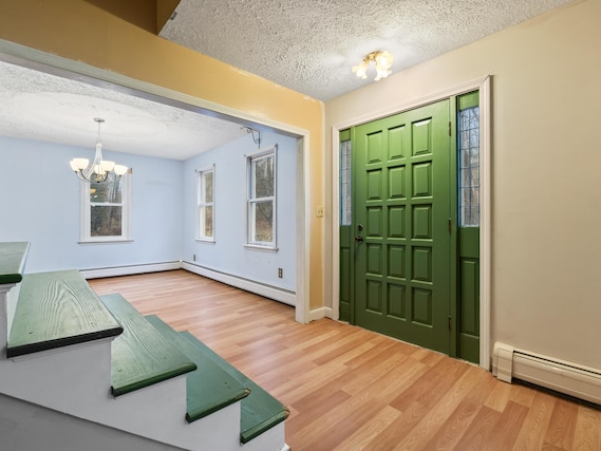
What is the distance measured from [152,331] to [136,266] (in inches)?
189

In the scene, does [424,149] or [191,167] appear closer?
[424,149]

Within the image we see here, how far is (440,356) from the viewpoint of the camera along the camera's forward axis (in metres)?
2.21

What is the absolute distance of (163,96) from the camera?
200 cm

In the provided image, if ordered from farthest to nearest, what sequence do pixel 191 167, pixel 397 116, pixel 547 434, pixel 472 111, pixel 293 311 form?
pixel 191 167
pixel 293 311
pixel 397 116
pixel 472 111
pixel 547 434

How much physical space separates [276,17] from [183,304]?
10.6 feet

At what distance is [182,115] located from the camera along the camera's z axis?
349cm

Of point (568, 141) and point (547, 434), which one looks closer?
point (547, 434)

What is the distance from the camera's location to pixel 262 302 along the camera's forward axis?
12.2ft

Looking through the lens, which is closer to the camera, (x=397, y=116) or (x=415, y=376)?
(x=415, y=376)

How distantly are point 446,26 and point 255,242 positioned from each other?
3343mm

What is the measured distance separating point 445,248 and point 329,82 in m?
1.83

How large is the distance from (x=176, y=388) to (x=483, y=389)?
1835 mm

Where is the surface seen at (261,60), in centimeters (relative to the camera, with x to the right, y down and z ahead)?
(-32, -135, 230)

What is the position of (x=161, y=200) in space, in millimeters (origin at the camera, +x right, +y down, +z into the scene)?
(-2889, -524, 5831)

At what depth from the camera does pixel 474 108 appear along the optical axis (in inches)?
82.1

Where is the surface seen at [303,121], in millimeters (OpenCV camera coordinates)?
(34, -1075, 2918)

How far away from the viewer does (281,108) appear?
2.73 metres

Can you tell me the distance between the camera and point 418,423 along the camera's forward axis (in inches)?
58.6

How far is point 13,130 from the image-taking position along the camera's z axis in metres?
4.04

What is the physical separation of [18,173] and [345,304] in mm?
5386

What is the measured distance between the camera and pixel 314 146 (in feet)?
9.95

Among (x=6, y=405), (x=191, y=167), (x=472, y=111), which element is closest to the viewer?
(x=6, y=405)
